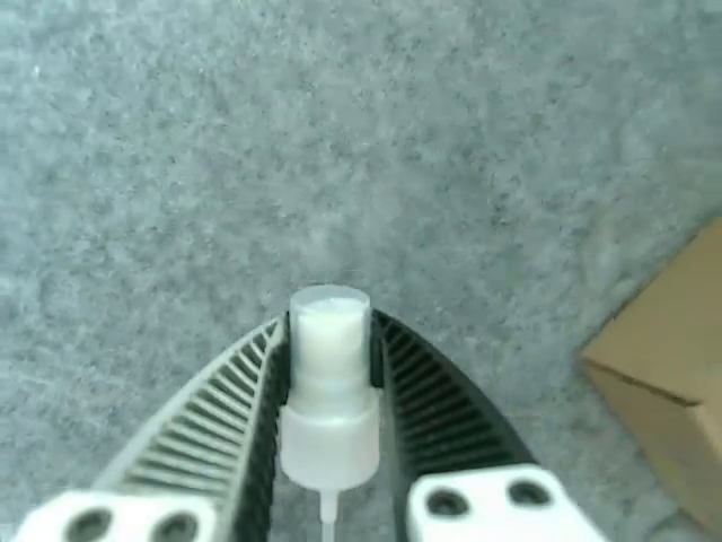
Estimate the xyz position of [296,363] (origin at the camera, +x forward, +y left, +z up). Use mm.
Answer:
(128, 16, -22)

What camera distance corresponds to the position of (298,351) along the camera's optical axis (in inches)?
5.00

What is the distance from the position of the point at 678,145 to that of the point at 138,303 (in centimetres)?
17.5

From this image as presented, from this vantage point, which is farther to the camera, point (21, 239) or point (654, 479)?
point (654, 479)

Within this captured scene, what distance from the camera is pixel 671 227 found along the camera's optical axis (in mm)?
172

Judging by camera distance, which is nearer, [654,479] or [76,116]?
[76,116]

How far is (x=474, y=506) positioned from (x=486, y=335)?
96mm

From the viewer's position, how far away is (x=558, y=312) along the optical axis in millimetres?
170

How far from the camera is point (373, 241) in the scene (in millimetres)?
154

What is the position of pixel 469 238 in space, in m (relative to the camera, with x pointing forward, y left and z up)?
(0.159, -0.034, 0.012)

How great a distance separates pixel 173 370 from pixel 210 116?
0.073 m

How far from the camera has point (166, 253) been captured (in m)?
0.143

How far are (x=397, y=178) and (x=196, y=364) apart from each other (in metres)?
0.080

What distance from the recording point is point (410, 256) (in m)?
0.157

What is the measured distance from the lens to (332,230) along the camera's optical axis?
0.151m

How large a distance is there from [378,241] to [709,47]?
0.407 ft

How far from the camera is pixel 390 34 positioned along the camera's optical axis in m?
0.144

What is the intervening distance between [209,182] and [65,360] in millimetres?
64

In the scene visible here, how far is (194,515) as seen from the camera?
0.073m

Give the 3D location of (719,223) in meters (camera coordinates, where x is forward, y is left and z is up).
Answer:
(0.174, -0.122, 0.018)
